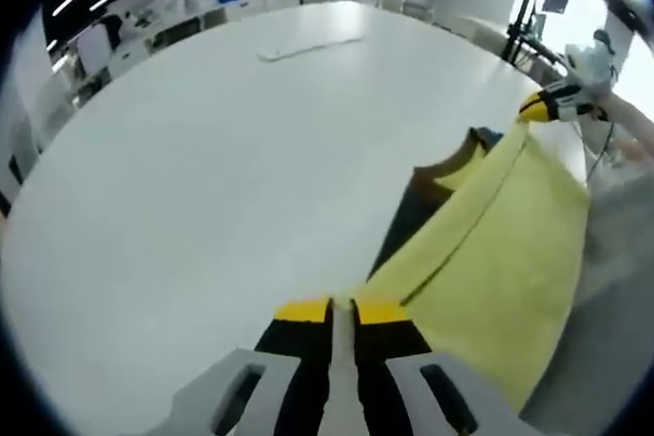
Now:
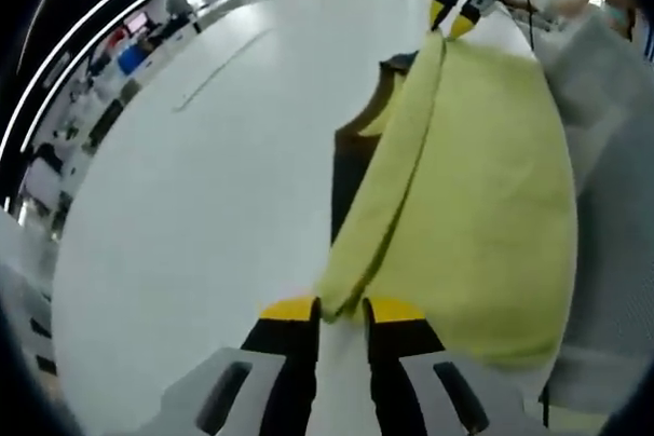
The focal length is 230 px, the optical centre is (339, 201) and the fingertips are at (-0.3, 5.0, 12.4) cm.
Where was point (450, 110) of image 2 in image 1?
[510, 200]
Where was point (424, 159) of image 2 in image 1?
[476, 231]
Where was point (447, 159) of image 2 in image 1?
[493, 240]
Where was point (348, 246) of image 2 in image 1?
[391, 276]
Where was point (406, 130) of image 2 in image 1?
[472, 199]
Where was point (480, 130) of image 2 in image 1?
[525, 228]
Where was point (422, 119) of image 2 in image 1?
[487, 196]
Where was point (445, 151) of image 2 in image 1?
[494, 233]
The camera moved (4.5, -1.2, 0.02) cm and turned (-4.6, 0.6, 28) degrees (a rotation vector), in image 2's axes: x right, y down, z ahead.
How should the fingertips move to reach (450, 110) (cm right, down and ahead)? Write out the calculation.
Match in image 1: (510, 200)
Lens distortion: too large to triangulate
Depth ≈ 19.2 cm
Right of the camera ≈ 10.8 cm
Down from the camera ≈ -8.8 cm
From the fingertips = (right, down, depth) - fingertips = (10.8, -8.8, 19.2) - (-0.3, 5.0, 12.4) = (11.1, -13.8, 6.8) cm
Between the fingers? no
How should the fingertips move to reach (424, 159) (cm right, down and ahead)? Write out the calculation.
Match in image 1: (476, 231)
Lens distortion: too large to triangulate
Depth ≈ 17.4 cm
Right of the camera ≈ 6.9 cm
Down from the camera ≈ -3.4 cm
From the fingertips = (right, down, depth) - fingertips = (6.9, -3.4, 17.4) - (-0.3, 5.0, 12.4) = (7.2, -8.4, 5.0) cm
Between the fingers? no
